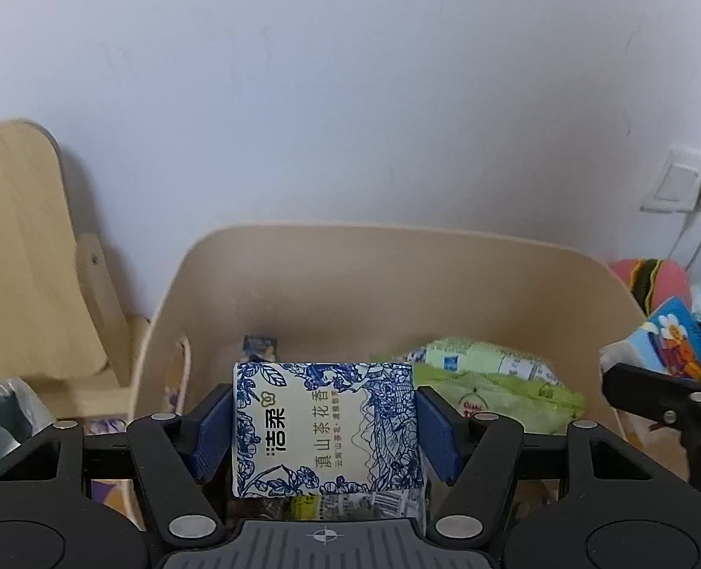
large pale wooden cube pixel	not found
the blue-and-white tissue pack observed depth	13.1 cm
the beige bin at [389, 279] range from camera	30.6 cm
